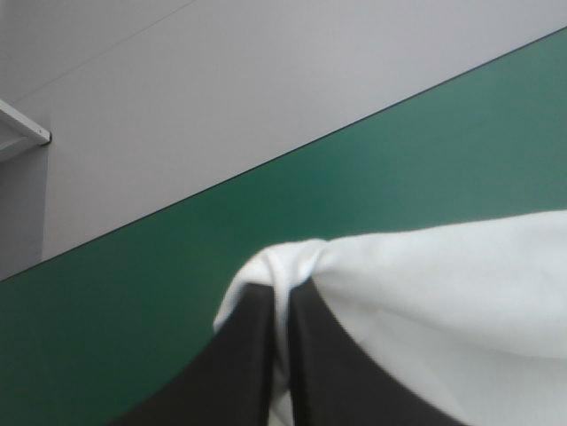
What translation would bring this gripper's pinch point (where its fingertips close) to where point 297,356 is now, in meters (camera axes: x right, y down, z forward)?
(0.002, 0.002, -0.031)

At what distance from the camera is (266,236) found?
1.237 ft

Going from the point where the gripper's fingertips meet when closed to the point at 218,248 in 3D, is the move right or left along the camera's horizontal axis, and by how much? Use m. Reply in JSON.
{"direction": "left", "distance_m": 0.056}

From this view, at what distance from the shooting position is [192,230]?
1.349 ft

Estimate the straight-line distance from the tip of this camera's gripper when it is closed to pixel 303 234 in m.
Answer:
0.24

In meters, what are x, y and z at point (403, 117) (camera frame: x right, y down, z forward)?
(0.106, -0.063, 0.377)

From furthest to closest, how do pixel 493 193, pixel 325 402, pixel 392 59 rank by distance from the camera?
pixel 392 59, pixel 493 193, pixel 325 402

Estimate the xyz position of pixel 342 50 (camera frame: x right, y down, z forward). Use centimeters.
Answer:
(6.2, -14.1, 43.8)

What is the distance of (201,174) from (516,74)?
0.29m

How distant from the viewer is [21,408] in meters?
0.40

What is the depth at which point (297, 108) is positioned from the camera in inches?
16.83

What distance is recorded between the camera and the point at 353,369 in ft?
0.24

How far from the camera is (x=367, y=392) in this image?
66mm

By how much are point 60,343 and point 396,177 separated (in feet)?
1.11

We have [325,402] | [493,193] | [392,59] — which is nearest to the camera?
[325,402]

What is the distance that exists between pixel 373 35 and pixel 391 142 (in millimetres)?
128

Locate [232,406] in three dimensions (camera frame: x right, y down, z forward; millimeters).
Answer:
(-7, 30, 62)

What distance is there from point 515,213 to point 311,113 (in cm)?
19.6

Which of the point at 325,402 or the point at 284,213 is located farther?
the point at 284,213

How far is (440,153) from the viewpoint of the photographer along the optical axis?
0.35 meters

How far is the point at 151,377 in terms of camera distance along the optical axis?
1.179 feet

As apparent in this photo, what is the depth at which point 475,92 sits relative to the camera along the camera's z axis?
0.36 metres

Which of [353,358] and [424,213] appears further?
[424,213]

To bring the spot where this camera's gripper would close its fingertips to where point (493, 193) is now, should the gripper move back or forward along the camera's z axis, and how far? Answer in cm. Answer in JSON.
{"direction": "forward", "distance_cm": 19.9}

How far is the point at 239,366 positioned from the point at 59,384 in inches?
15.53

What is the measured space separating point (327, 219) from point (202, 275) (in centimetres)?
12.0

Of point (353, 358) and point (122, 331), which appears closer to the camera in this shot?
point (353, 358)
